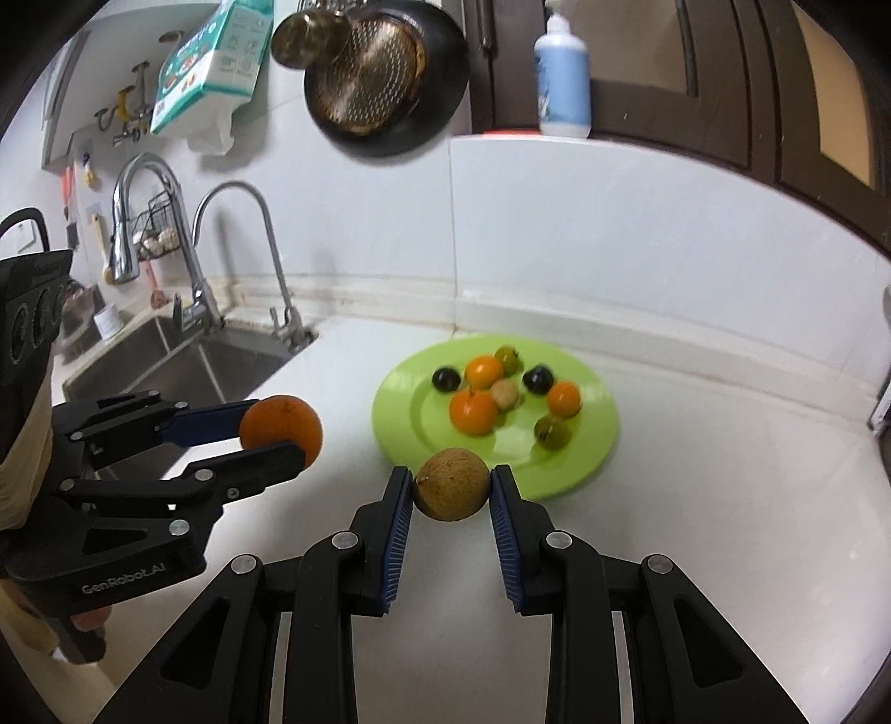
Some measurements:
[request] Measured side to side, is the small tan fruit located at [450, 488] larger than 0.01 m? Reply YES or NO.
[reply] YES
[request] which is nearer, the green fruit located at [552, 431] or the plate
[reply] green fruit
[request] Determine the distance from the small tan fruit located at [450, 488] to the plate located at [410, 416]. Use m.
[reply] 0.204
